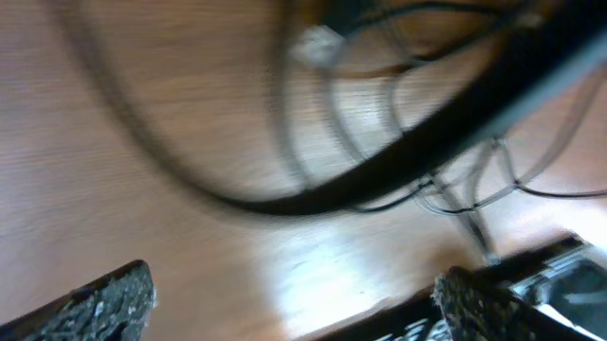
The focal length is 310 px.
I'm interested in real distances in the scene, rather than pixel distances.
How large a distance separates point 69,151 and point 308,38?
0.104m

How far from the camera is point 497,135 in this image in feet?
0.742

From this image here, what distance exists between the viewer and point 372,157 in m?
0.185

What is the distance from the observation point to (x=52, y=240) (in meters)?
0.133

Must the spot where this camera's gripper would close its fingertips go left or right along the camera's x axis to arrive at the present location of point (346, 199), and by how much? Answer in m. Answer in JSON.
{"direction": "right", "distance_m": 0.028}

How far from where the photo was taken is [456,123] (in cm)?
20.0

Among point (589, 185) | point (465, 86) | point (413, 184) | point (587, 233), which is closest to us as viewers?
point (465, 86)

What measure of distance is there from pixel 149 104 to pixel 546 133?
0.295 metres

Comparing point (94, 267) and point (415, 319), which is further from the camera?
point (415, 319)

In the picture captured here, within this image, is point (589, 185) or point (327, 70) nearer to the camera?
point (327, 70)

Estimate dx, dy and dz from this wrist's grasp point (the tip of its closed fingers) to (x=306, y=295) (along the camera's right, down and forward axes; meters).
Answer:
(0.003, 0.064, 0.147)

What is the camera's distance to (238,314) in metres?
0.219

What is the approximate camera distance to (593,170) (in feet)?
1.111

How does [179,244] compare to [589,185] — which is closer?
[179,244]

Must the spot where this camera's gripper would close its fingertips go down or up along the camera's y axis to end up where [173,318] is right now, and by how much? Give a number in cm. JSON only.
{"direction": "down", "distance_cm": 6.0}

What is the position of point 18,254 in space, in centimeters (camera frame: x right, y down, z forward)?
(-12.2, 3.6, 13.0)

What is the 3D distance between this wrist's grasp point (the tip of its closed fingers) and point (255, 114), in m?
0.077

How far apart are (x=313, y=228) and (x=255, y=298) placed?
0.225 ft

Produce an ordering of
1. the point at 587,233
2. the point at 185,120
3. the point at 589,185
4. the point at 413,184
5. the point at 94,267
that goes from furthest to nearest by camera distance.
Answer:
the point at 587,233 → the point at 589,185 → the point at 413,184 → the point at 94,267 → the point at 185,120

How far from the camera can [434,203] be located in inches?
9.56

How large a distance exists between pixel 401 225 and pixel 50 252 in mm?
217

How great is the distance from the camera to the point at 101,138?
0.389 ft

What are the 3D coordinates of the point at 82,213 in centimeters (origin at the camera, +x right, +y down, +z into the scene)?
(-9.5, 1.8, 13.2)

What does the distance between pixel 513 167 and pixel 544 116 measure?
1.84 inches

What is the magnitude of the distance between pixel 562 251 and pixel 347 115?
1.478ft

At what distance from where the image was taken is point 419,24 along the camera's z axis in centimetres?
14.7

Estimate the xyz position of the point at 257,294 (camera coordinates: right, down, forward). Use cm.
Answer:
(-3.3, 8.6, 21.5)
